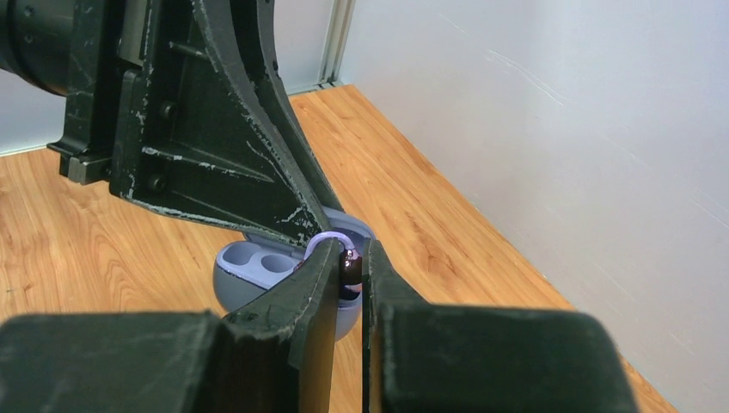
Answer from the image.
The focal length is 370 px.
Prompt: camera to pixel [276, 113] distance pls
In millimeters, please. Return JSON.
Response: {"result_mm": 164}

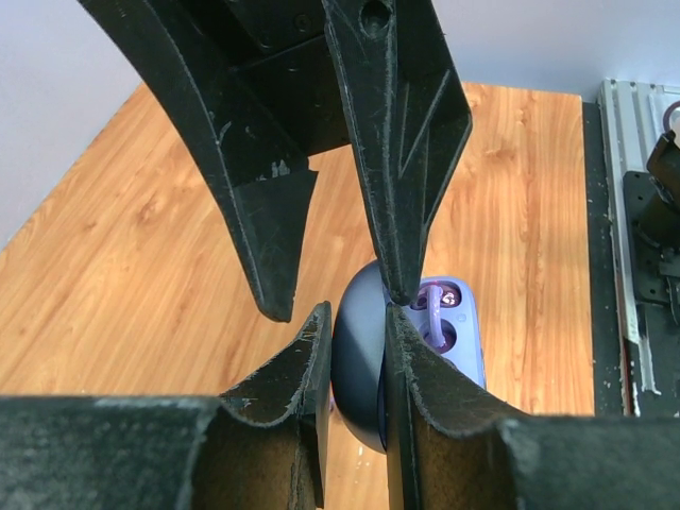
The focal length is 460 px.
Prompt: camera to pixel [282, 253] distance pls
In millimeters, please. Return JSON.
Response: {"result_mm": 159}

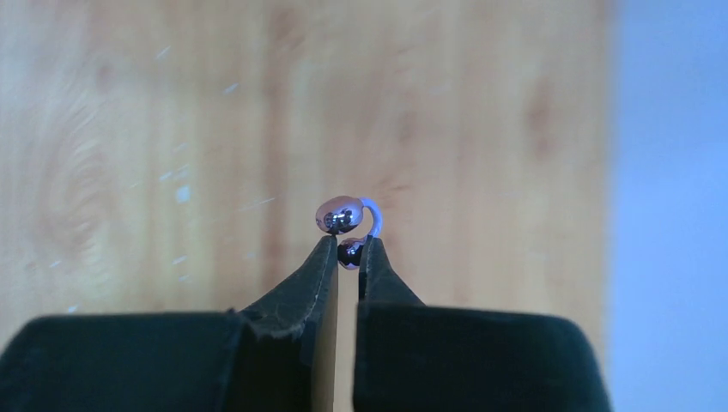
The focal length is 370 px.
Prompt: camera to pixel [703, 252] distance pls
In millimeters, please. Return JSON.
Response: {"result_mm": 390}

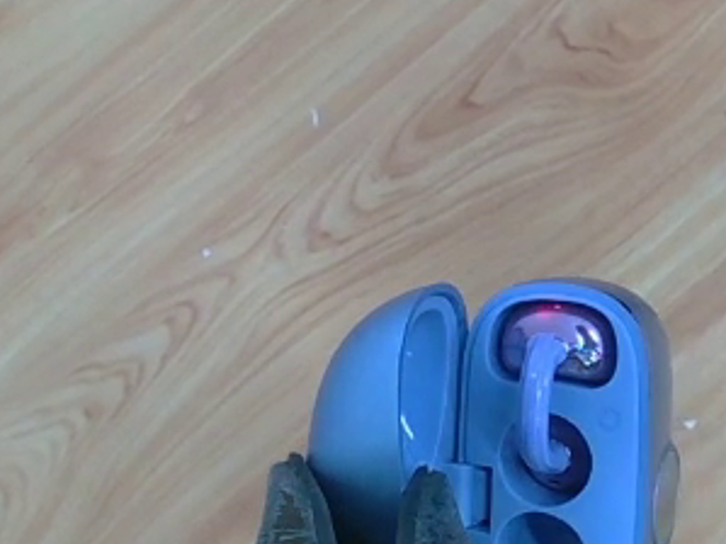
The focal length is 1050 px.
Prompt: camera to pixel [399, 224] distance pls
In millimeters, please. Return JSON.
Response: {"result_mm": 383}

